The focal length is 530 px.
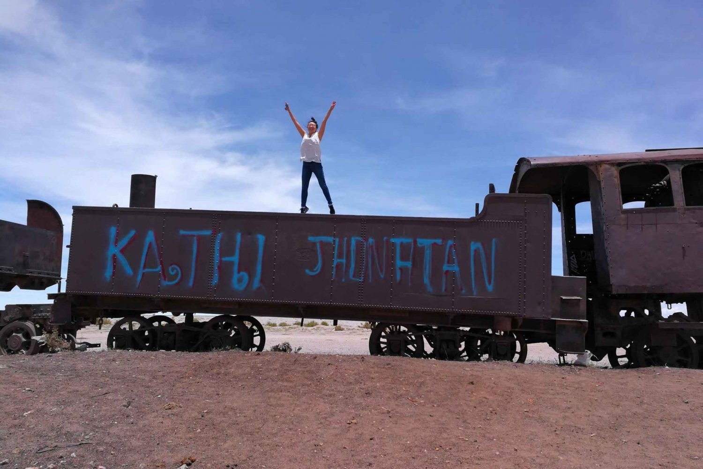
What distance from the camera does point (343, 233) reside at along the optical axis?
916 centimetres

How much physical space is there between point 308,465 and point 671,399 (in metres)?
4.90

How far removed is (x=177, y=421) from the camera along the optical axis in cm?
595

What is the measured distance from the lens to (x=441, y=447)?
5.44 meters

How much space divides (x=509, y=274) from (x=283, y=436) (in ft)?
15.9

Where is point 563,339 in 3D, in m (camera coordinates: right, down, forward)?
(3.46, 1.72, 8.72)

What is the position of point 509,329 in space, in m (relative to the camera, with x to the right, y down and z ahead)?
(2.62, 1.57, 8.84)

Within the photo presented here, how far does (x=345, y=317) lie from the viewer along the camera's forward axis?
912 cm

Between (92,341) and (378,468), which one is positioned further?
(92,341)

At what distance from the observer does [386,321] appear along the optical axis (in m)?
9.04

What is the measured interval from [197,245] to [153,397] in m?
3.37

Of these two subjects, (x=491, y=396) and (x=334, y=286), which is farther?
(x=334, y=286)

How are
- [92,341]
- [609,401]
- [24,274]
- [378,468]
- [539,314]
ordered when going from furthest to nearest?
[92,341] > [24,274] > [539,314] > [609,401] > [378,468]

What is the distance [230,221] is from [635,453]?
22.6 feet

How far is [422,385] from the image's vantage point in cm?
704

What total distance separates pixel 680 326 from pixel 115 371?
8.86 meters

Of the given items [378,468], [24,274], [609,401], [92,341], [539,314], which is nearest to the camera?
[378,468]

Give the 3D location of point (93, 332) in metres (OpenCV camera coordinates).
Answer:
(-11.19, 4.25, 23.12)

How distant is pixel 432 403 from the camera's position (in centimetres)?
661

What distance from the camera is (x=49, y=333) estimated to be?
9.66 m

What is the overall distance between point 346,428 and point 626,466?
281cm

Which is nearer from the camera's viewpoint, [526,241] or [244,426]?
[244,426]

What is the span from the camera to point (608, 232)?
901 cm
